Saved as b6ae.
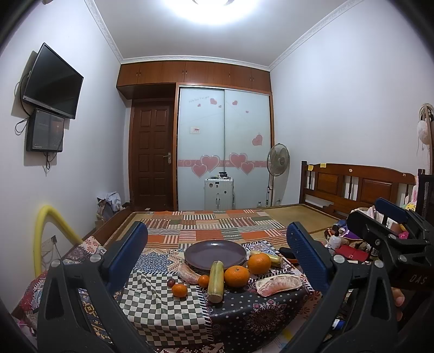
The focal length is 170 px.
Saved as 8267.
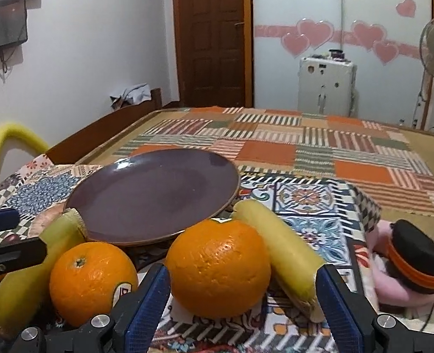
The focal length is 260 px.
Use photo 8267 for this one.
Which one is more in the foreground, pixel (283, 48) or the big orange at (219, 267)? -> the big orange at (219, 267)
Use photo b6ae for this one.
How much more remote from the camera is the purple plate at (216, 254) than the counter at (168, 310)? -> approximately 0.25 m
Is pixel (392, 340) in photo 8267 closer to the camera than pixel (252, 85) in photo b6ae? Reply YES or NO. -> YES
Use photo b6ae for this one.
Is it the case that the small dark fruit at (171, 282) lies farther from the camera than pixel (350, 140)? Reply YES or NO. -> NO
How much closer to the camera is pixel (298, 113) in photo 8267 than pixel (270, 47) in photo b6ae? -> 0.58 m
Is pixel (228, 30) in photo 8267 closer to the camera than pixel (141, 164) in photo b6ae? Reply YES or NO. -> YES
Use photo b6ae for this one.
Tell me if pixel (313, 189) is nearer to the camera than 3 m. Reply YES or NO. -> YES
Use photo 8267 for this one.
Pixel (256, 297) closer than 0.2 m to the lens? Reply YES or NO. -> YES
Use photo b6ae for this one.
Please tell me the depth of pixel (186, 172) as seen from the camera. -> approximately 2.40 m
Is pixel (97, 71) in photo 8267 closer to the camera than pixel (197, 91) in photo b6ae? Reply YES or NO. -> YES
